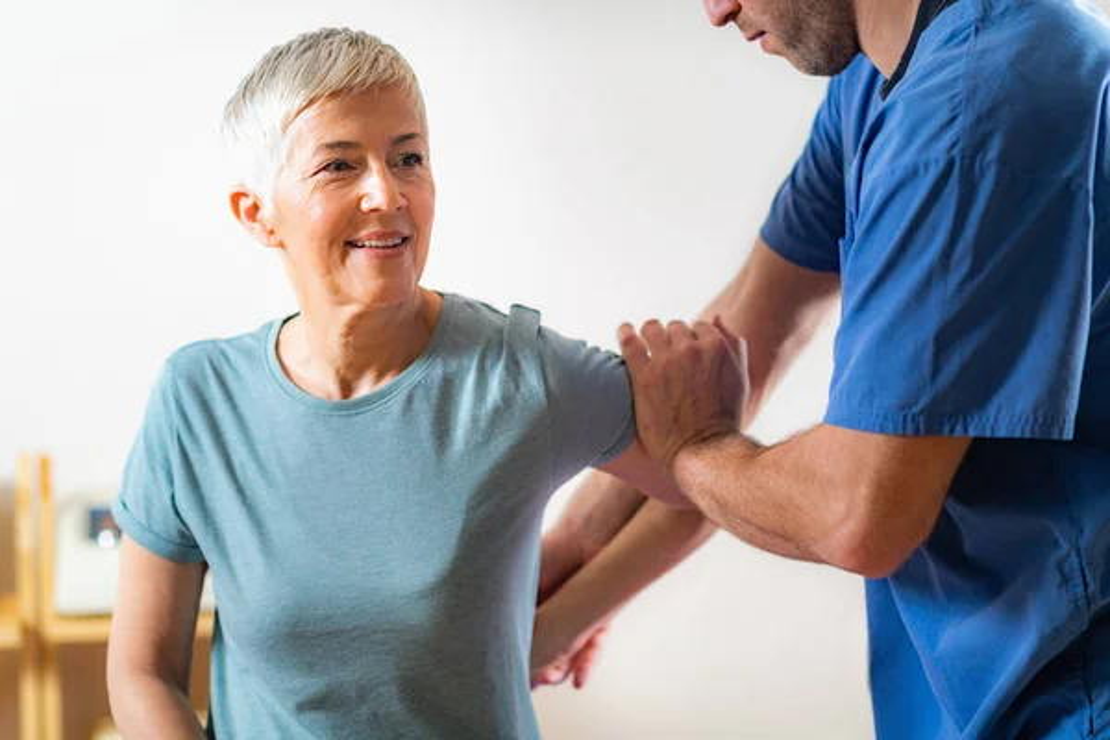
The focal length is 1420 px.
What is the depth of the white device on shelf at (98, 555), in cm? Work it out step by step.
Endpoints: (54, 575), (212, 575)
Actual size ≈ 31.4 cm
Apparent size = 212 − 54 = 158 px
Depth = focal length × actual size / apparent size = 1420 × 31.4 / 158 = 282.2 cm
